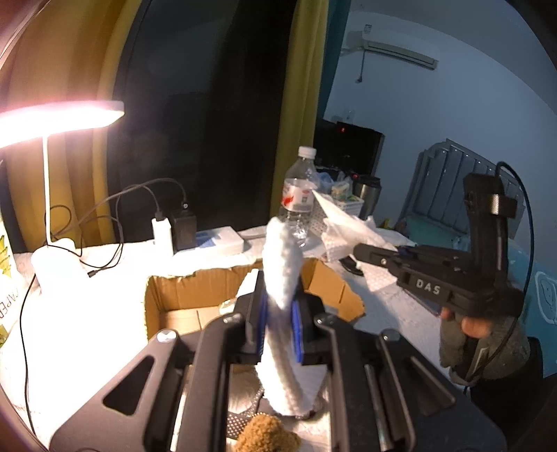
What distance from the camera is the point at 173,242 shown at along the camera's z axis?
344 mm

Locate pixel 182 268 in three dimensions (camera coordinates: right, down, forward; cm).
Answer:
(-16.6, 7.6, 34.4)

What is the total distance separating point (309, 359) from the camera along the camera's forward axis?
0.07m

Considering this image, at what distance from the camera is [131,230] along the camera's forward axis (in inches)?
25.69

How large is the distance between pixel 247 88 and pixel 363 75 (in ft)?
5.32

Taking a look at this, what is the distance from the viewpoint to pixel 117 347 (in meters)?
0.18

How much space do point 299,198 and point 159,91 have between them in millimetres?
593

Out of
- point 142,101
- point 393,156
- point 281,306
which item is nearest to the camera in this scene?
point 281,306

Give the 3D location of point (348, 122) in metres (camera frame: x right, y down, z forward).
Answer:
(0.687, -0.986, 1.801)

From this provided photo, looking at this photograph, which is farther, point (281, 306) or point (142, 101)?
point (142, 101)

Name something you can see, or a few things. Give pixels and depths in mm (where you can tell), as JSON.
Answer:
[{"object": "pale blue wall", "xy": [400, 104], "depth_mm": 1587}, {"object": "air conditioner", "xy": [393, 49]}]

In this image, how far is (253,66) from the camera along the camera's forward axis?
74.6 centimetres

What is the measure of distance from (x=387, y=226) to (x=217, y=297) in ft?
7.05

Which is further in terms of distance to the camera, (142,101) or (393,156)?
(393,156)

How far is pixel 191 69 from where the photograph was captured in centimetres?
56.6

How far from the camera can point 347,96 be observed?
5.908ft

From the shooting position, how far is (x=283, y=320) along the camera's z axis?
94mm

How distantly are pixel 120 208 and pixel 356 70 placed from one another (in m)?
2.31
